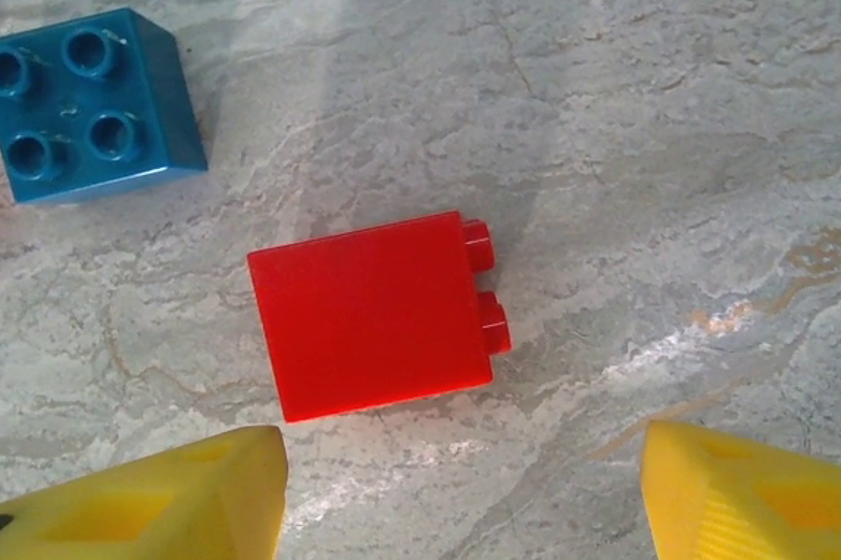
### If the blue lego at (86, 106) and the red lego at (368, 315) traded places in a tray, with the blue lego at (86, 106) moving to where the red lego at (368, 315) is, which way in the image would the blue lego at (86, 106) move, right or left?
right

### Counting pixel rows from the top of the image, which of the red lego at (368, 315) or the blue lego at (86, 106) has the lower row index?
the blue lego

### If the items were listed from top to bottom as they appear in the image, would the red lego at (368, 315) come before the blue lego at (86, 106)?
no

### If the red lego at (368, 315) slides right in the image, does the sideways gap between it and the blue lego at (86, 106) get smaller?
no

